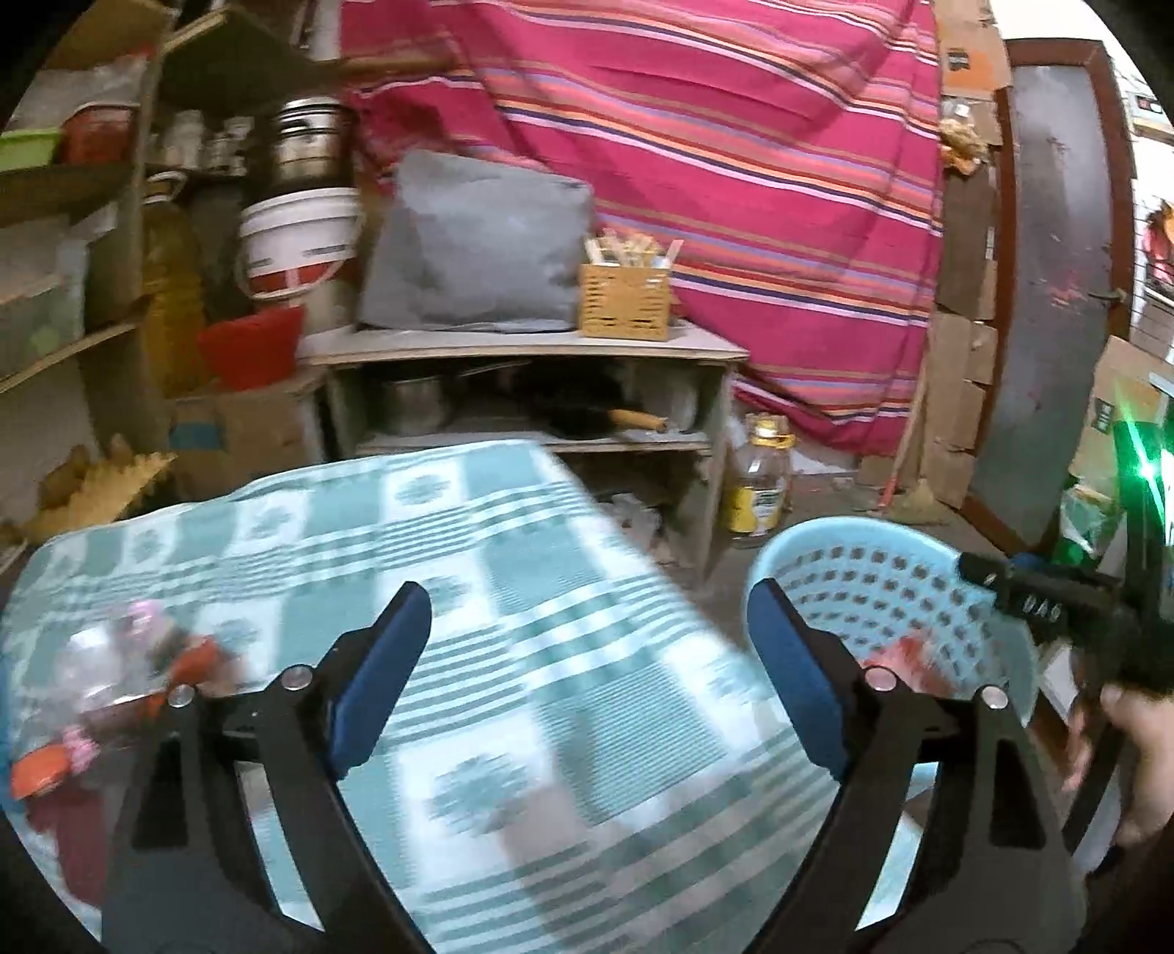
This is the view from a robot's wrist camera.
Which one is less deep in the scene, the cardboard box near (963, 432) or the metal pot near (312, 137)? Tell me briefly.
The metal pot, by the look of it.
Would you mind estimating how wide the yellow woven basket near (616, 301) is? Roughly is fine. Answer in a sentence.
I'd put it at 6 inches.
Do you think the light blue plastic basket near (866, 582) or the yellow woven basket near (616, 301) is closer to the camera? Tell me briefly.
The light blue plastic basket.
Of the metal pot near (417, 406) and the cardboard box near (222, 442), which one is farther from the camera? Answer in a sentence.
The metal pot, it's more distant.
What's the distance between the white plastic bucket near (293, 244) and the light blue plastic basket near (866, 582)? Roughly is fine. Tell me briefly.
Roughly 44 inches.
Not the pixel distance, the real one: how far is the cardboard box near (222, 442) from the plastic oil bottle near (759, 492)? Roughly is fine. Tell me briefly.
Somewhere around 46 inches.
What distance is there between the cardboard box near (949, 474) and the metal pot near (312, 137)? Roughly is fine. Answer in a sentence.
I'd say 84 inches.
